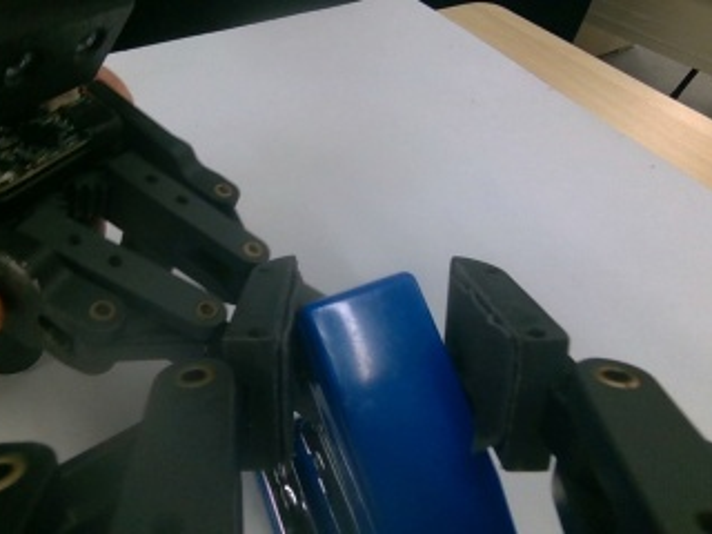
Of the stapler located at 394,401 and pixel 586,76, which lies nearer to the camera?
The stapler located at 394,401

Depth to pixel 566,475, please. (Unit: centimetres)
6.8 cm

Is pixel 87,432 or is pixel 675,192 the farther one from the camera?
Pixel 675,192

